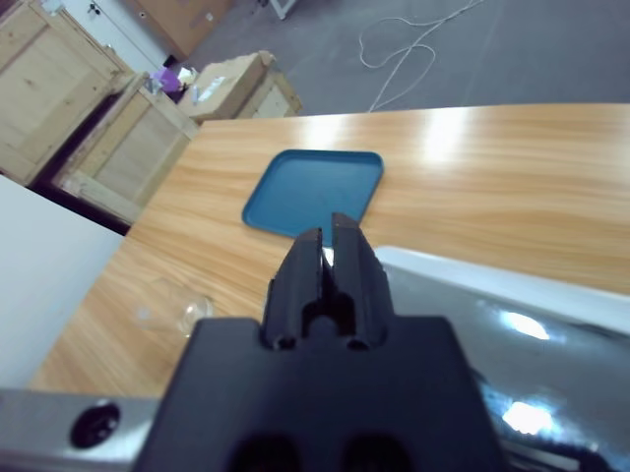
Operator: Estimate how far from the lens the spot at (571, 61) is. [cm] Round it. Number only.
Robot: 119
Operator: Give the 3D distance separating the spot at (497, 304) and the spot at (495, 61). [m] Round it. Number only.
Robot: 1.59
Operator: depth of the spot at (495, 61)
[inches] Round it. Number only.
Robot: 54
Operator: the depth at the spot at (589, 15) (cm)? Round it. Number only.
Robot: 124
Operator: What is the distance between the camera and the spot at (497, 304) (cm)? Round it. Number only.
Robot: 27
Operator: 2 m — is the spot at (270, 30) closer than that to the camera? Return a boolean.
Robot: false
